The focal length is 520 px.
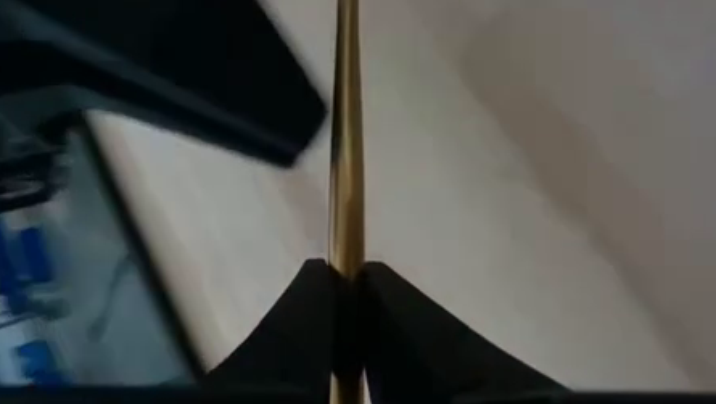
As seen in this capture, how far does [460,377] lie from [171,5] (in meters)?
0.078

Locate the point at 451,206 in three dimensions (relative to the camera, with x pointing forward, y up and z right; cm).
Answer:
(22.5, -0.2, 3.9)

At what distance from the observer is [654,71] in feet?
0.520

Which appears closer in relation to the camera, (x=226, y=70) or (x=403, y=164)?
(x=226, y=70)

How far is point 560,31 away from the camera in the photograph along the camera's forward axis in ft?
0.570

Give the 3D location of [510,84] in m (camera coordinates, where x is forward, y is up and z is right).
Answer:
(0.191, 0.042, 0.054)

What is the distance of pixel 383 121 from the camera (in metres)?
0.239

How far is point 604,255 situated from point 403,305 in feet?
0.412

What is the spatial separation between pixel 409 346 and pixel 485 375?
1.2cm

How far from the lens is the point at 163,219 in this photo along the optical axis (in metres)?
0.465

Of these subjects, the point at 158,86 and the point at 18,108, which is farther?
the point at 18,108

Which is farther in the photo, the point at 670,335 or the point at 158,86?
the point at 670,335

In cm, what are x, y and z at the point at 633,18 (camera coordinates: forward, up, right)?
(15.9, 5.3, 7.9)

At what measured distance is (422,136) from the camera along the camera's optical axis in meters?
0.225

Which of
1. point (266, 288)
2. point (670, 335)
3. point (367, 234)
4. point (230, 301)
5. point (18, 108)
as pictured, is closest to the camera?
point (18, 108)

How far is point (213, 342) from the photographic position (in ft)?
1.485

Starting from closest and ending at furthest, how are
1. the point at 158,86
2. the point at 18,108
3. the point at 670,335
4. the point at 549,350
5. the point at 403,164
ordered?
the point at 158,86
the point at 18,108
the point at 670,335
the point at 549,350
the point at 403,164

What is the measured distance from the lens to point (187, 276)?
0.458m

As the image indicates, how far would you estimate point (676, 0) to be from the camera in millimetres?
150

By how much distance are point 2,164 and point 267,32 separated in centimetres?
419.3

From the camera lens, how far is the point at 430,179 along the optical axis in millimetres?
229

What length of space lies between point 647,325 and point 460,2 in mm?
128

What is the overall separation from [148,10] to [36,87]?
0.043m
